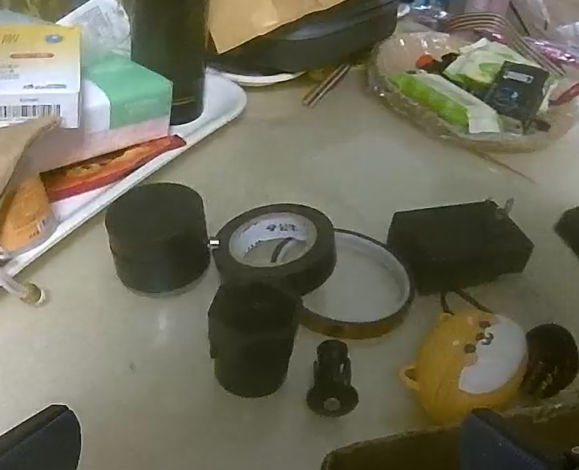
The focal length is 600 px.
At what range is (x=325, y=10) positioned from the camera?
0.543m

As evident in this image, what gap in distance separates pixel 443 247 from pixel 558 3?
0.552 meters

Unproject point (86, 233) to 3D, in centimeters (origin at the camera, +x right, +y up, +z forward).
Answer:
(-13.4, 0.2, 37.9)

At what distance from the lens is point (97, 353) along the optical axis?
0.996 feet

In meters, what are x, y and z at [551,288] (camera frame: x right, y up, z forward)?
(0.182, -0.035, 0.386)

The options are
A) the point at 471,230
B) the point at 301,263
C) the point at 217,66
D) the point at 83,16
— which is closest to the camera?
the point at 301,263

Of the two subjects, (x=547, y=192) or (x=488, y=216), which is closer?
(x=488, y=216)

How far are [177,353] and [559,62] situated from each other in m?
0.637

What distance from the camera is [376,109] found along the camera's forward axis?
1.871ft

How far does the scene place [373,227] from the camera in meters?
0.418

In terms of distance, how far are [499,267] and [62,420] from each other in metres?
0.318

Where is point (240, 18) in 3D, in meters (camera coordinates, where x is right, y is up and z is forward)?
(-0.042, 0.194, 0.509)

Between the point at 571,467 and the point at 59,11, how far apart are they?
527 millimetres

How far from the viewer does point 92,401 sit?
0.279 metres

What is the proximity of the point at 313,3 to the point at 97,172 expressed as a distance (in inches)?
9.78

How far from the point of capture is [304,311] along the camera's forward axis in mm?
331

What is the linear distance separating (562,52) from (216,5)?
1.511 ft

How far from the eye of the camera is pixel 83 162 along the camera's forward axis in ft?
1.404

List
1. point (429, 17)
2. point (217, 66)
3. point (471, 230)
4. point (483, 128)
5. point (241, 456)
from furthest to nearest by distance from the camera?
point (429, 17) → point (217, 66) → point (483, 128) → point (471, 230) → point (241, 456)

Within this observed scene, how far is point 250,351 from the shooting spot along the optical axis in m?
0.270

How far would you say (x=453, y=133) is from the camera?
0.518 meters

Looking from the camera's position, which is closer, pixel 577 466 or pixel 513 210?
pixel 577 466

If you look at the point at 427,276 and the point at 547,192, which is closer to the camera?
the point at 427,276
